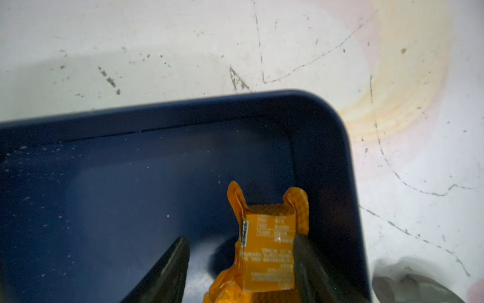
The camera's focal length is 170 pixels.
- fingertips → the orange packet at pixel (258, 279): 18 mm
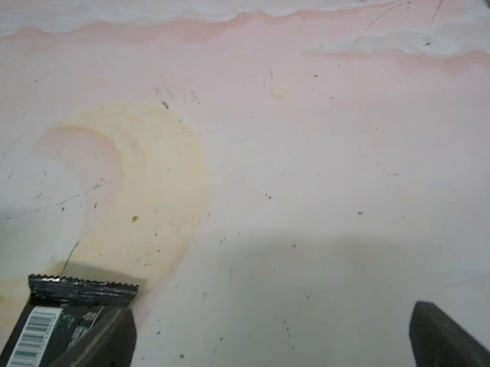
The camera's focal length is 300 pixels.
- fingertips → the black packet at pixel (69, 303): 110 mm
